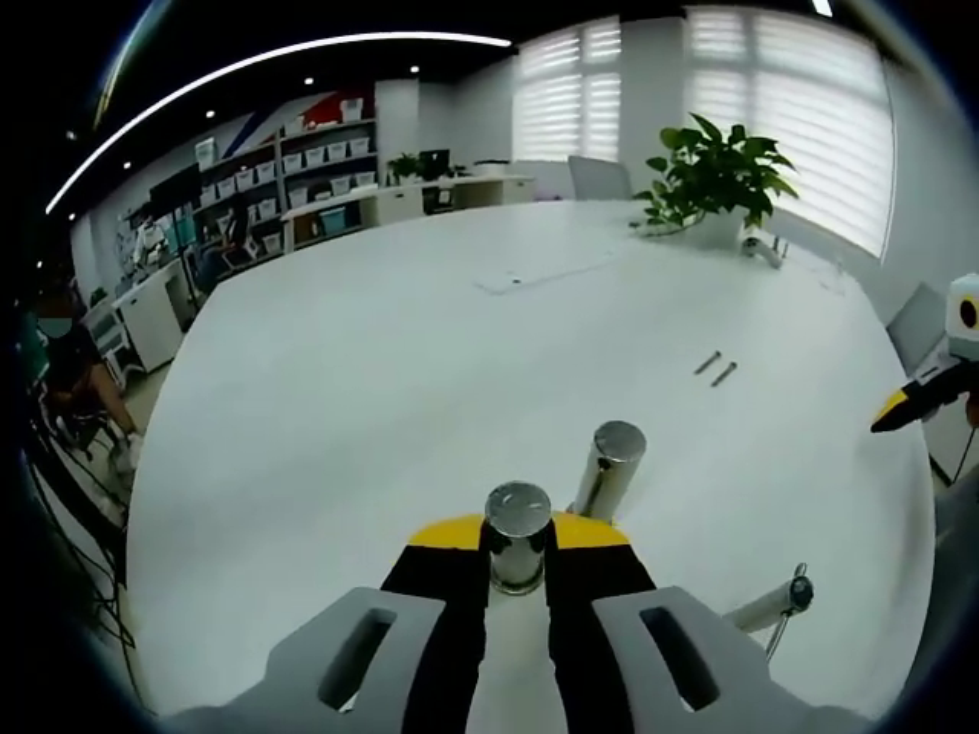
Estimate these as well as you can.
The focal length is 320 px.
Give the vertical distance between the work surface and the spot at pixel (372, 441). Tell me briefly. It's 0.000 metres up.
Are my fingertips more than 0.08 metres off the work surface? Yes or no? no
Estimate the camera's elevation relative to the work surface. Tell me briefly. It's 0.151 metres up.
